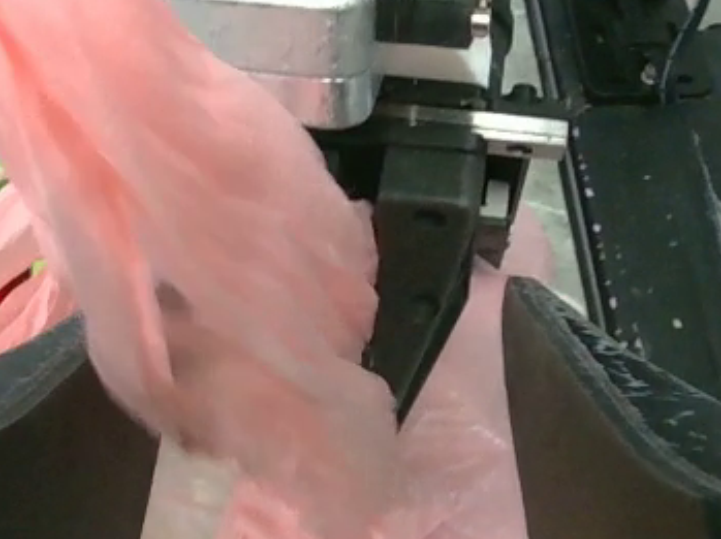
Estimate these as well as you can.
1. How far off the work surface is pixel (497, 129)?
Around 21.5 cm
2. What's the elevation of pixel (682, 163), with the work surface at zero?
Around 0.0 cm
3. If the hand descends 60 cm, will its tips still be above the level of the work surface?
No
